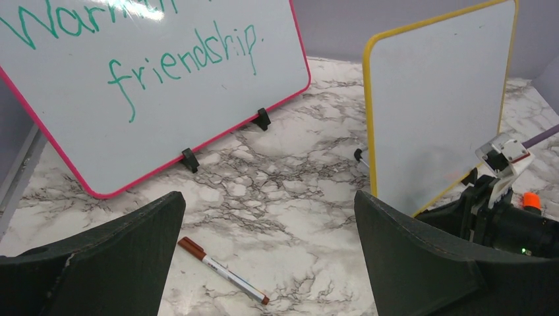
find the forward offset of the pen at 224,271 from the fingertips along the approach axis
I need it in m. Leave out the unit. 0.045
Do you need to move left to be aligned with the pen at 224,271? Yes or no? Yes.
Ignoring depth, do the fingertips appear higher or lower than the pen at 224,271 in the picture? Higher.
